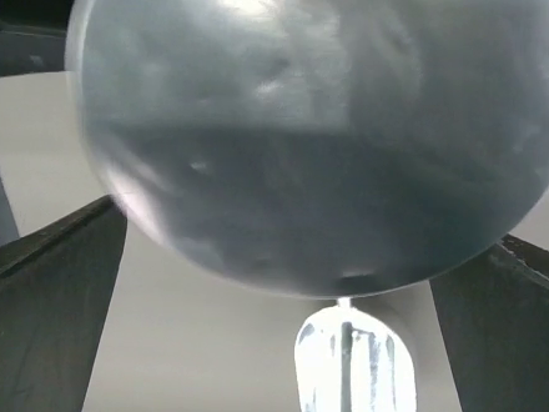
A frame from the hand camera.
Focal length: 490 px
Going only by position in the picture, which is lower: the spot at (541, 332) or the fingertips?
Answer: the spot at (541, 332)
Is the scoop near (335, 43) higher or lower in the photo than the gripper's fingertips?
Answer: higher
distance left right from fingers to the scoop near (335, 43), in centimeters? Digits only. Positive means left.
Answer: -1.1
